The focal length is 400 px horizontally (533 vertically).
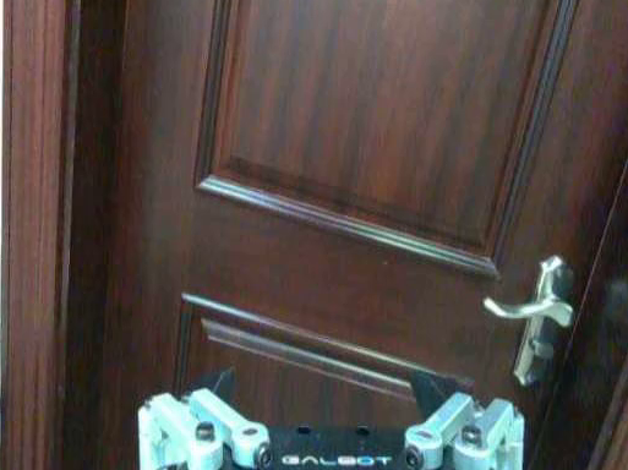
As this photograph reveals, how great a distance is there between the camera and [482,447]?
0.410ft

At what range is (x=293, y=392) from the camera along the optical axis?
0.599m

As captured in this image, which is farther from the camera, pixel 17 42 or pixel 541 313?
pixel 541 313

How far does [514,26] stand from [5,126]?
2.009ft

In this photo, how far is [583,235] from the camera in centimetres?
53.8

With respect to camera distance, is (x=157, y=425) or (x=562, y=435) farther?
(x=562, y=435)

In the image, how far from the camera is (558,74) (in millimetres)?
510

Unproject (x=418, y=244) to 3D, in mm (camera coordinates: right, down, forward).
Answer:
(143, 9, 553)

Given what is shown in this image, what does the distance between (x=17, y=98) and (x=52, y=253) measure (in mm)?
136

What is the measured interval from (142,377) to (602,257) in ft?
2.171

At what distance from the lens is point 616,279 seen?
0.499 meters

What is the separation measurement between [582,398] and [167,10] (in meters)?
0.656

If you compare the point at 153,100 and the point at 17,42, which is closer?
the point at 17,42

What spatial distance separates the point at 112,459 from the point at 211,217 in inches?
13.90

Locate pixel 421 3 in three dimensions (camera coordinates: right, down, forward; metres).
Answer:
(0.135, -0.218, 0.508)

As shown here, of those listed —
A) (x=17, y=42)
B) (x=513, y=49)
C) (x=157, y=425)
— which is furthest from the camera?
(x=513, y=49)

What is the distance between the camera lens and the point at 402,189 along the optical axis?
54.4 centimetres

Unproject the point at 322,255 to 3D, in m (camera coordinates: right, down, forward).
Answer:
(0.013, 0.021, 0.563)

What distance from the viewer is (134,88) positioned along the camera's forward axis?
536 mm

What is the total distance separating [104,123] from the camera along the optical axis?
0.506m

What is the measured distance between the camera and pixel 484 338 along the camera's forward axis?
567 mm

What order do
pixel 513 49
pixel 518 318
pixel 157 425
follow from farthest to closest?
1. pixel 518 318
2. pixel 513 49
3. pixel 157 425

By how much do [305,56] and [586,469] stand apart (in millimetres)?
524
